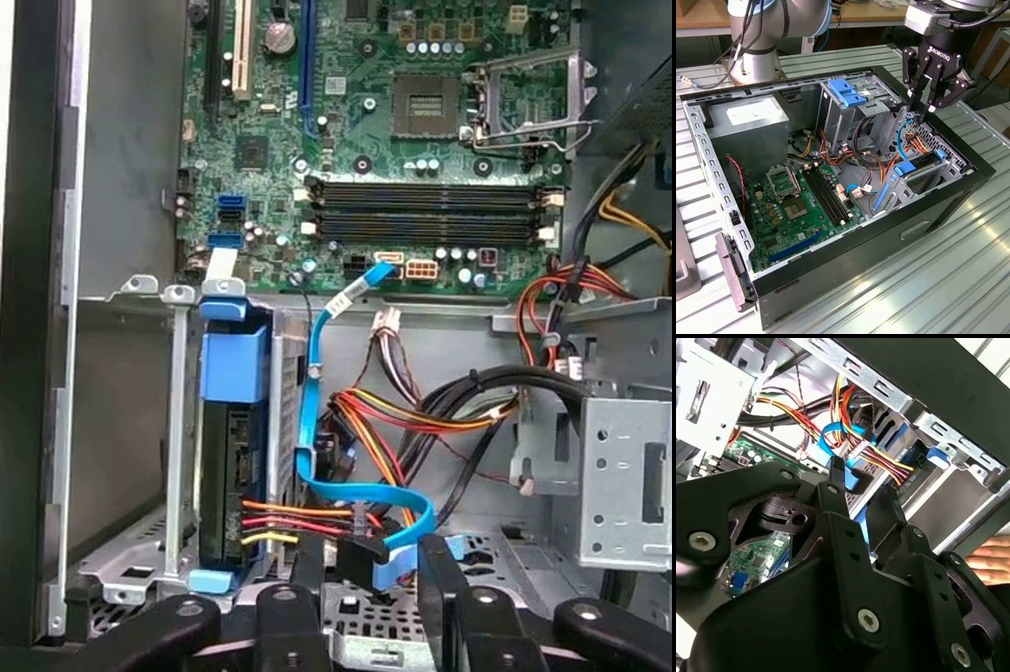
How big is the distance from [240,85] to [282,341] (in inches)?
8.06

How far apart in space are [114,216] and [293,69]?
0.510 ft

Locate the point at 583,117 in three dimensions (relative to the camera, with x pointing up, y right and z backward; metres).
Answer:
(0.124, 0.140, -0.314)

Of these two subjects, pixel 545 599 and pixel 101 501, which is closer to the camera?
pixel 545 599

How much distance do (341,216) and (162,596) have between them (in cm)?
23.0

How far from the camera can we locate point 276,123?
1.166 feet

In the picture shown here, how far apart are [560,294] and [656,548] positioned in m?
0.17

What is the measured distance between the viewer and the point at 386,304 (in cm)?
35.6

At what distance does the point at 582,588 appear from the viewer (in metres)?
0.27

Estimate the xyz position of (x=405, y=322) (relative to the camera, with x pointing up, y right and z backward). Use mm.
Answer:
(8, 44, -355)

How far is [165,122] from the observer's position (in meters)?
0.34

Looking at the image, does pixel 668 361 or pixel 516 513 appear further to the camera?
pixel 516 513

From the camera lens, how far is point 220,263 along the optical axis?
0.30 metres

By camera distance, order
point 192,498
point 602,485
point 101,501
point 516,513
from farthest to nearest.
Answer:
point 516,513, point 101,501, point 192,498, point 602,485

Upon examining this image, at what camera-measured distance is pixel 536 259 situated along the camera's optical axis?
0.34 m

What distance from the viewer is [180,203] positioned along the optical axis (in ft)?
1.15

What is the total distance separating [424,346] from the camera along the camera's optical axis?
0.35m

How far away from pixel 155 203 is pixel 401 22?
0.19 metres

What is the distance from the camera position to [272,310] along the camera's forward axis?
224mm

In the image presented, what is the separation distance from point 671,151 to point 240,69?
269mm

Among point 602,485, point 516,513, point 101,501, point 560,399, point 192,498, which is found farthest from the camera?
point 516,513

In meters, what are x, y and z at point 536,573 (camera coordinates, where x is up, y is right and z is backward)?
(-0.122, 0.103, -0.281)
